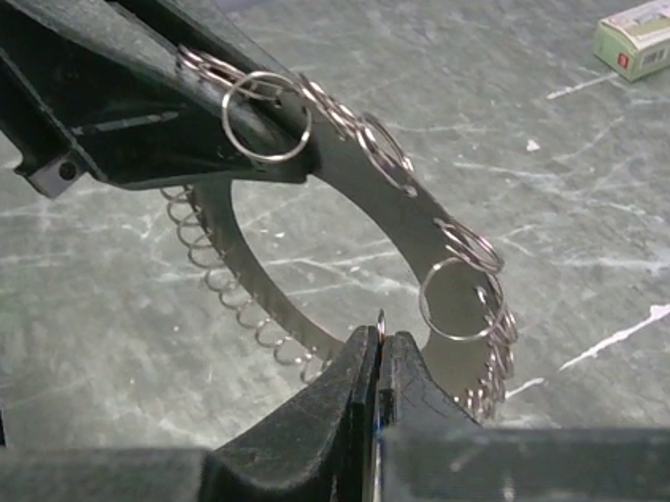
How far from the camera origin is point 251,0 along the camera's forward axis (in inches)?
27.81

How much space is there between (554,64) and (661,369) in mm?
321

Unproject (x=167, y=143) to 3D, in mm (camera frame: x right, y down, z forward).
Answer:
(-51, -33, 202)

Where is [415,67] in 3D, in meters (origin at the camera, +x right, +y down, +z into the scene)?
(0.077, -0.175, 0.594)

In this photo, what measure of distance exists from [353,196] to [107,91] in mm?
86

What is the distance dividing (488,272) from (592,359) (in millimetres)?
268

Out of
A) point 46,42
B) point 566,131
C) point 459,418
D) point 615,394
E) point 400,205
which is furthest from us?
point 566,131

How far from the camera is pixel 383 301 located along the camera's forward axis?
43.8 centimetres

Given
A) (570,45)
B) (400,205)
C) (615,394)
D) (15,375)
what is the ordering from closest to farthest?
(400,205)
(615,394)
(15,375)
(570,45)

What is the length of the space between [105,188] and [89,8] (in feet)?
1.260

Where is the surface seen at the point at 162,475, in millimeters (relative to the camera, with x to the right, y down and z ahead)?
(-9, 12, 34)

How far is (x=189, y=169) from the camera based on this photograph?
8.02 inches

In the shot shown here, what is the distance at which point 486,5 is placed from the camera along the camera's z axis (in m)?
0.647

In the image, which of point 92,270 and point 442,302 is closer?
point 442,302

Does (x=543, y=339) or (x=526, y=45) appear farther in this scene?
(x=526, y=45)

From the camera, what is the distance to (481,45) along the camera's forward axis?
23.80 inches

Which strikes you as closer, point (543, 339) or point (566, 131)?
point (543, 339)

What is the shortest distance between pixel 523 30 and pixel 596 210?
24.2cm

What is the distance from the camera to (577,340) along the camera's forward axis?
1.309 feet

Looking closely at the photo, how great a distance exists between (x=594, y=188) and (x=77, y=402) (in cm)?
40.4

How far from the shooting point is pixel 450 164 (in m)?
0.510

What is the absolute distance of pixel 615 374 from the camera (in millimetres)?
381

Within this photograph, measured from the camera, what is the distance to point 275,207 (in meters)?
0.505
